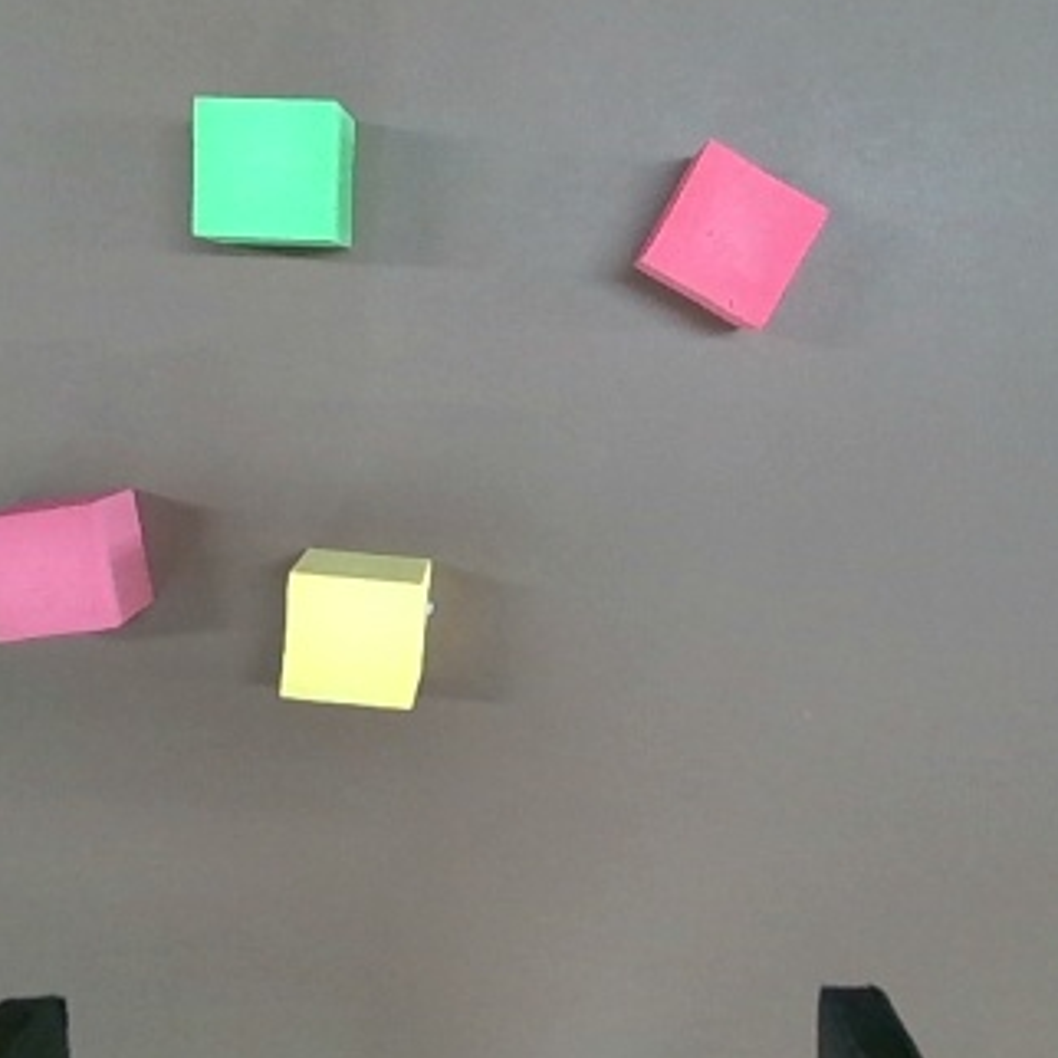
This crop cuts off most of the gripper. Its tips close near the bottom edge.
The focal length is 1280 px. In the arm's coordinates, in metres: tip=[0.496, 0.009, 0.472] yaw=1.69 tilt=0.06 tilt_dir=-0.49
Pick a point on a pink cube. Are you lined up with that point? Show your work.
Pink cube: at (737, 231)
Going straight down, the gripper lands at: (533, 510)
Offset right in the image ≈ 0.092 m
Offset up in the image ≈ 0.130 m
Image right, in the arm's axes = (cos(yaw), sin(yaw)) = (cos(1.69), sin(1.69)) = (-0.119, 0.993)
Image up, in the arm's axes = (-sin(yaw), cos(yaw)) = (-0.993, -0.119)
Move = offset right × image right + offset up × image up = 0.092 × (-0.119, 0.993) + 0.130 × (-0.993, -0.119) = (-0.140, 0.076) m
Target = tip + move = (0.496, 0.009) + (-0.140, 0.076) = (0.356, 0.085) m
Length of the move = √((-0.140)² + 0.076²) = 0.159 m
Lined up (within 0.02 m)? 0.159 ≥ 0.02, so no
